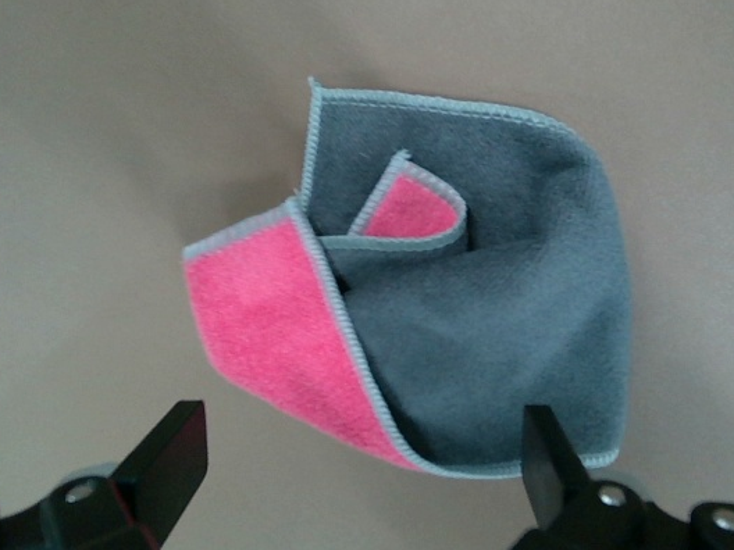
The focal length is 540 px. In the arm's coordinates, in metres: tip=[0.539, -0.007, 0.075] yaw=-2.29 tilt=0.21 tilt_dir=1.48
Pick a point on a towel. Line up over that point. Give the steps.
Towel: pixel (437, 289)
Going straight down, the gripper lands at: (401, 332)
Offset right in the picture ≈ 0.015 m
Offset up in the picture ≈ 0.020 m
Picture right, in the arm's axes = (cos(yaw), sin(yaw)) = (cos(-2.29), sin(-2.29)) = (-0.659, -0.752)
Picture up, in the arm's axes = (-sin(yaw), cos(yaw)) = (0.752, -0.659)
Move = offset right × picture right + offset up × picture up = 0.015 × (-0.659, -0.752) + 0.020 × (0.752, -0.659) = (0.005, -0.024) m
New position = tip + move = (0.539, -0.007) + (0.005, -0.024) = (0.544, -0.031) m
Distance to move = √(0.005² + (-0.024)²) = 0.025 m
Lined up before moving (within 0.02 m)? 0.025 ≥ 0.02, so no
